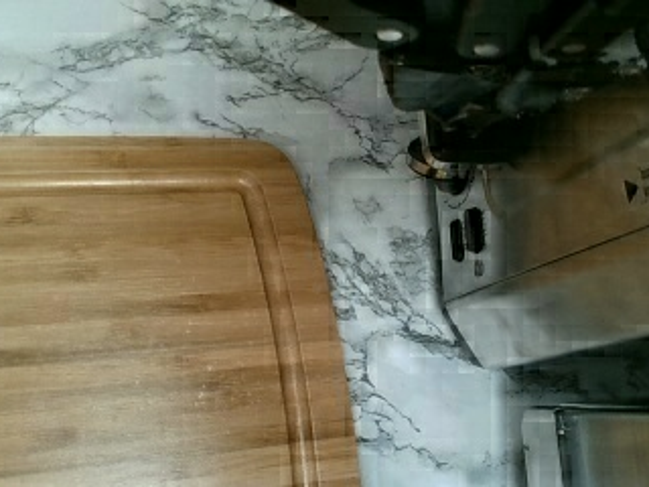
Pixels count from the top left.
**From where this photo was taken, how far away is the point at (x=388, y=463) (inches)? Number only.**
10.3

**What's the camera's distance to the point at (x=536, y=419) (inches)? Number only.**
8.9

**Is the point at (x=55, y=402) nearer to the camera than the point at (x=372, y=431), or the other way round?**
point at (x=55, y=402)

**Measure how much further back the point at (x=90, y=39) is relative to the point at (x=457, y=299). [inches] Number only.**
1.5

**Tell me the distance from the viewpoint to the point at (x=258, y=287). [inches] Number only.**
9.9

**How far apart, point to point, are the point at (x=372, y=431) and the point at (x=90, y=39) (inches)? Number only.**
8.2

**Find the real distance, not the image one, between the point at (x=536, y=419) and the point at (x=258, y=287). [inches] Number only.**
4.5

